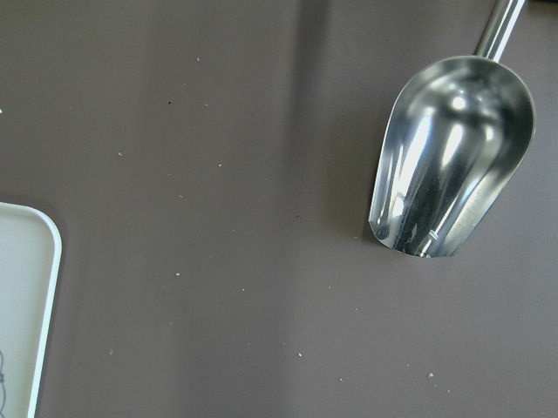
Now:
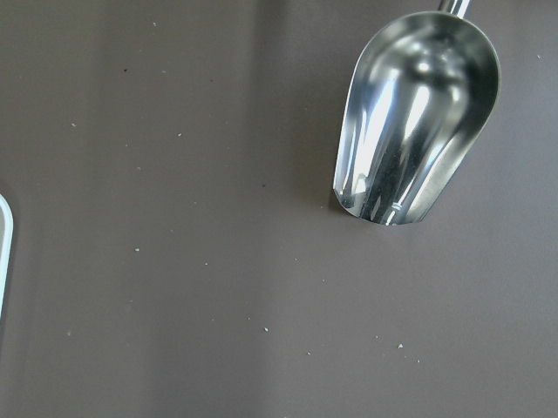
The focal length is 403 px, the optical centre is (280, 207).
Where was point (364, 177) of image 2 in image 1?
[399, 208]
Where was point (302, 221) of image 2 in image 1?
[336, 250]
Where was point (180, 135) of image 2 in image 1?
[220, 165]
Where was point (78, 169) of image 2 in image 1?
[123, 196]
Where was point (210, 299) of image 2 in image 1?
[246, 323]
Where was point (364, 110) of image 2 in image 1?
[401, 143]
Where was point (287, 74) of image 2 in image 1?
[324, 108]
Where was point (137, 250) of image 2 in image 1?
[177, 274]
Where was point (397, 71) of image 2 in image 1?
[432, 109]
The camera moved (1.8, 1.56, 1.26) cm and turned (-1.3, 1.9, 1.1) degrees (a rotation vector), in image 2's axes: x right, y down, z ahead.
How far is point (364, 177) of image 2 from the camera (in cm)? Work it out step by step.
In image 1: (399, 208)
Lens distortion: small
Without the rotation = (399, 208) rotated by (1.3, -1.9, -1.1) degrees = (385, 197)
Parallax in x = 385 - 364 = 21 px
Pixels from centre = 385 - 280 = 105 px
Depth = (focal length × move right - pixels from centre × move ahead) / parallax = (403 × 1.8 - 105 × 1.26) / 21 = (725.4 - 132.3) / 21 = 593.1 / 21 = 28.2 cm
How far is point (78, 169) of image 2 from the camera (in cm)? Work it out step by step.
In image 1: (123, 196)
Lens distortion: small
Without the rotation = (123, 196) rotated by (1.3, -1.9, -1.1) degrees = (107, 190)
Parallax in x = 107 - 78 = 29 px
Pixels from centre = 107 - 280 = -173 px
Depth = (focal length × move right - pixels from centre × move ahead) / parallax = (403 × 1.8 - (-173) × 1.26) / 29 = (725.4 - (-217.98)) / 29 = 943.38 / 29 = 32.5 cm
